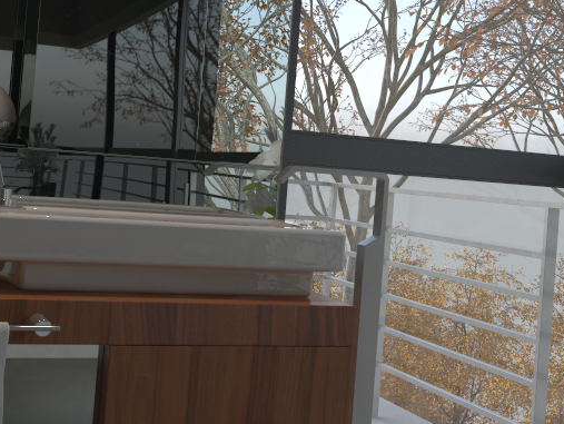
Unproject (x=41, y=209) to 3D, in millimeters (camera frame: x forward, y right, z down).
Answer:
(2145, -521, -6)

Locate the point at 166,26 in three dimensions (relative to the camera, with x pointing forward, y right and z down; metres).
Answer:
(2.32, -0.27, -0.44)

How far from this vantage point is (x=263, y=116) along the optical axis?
2.45 meters

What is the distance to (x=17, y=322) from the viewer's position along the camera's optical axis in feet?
5.90

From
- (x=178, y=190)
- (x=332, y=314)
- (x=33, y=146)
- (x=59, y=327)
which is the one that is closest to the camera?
(x=59, y=327)

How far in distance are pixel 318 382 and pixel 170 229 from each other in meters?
0.43

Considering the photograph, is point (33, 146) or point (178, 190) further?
point (178, 190)

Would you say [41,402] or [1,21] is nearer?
[41,402]

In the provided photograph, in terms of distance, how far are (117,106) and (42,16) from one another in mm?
264

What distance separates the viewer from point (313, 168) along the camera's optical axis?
220cm

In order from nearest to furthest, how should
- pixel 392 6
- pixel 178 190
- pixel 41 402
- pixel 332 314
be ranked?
pixel 41 402, pixel 332 314, pixel 178 190, pixel 392 6

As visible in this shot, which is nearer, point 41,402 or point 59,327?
point 59,327

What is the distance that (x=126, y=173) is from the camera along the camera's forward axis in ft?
7.63

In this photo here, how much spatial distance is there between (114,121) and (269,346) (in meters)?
0.67

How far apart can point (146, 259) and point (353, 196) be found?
314cm

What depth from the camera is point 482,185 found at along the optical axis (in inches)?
208

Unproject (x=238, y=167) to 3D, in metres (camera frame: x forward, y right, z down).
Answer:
(2.43, -0.11, -0.11)

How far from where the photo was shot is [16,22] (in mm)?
2418

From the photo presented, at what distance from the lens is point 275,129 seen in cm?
246

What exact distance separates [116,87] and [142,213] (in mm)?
305

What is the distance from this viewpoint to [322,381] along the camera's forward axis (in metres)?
2.04

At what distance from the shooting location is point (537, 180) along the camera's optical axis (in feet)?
9.17

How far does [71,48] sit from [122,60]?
0.40 feet
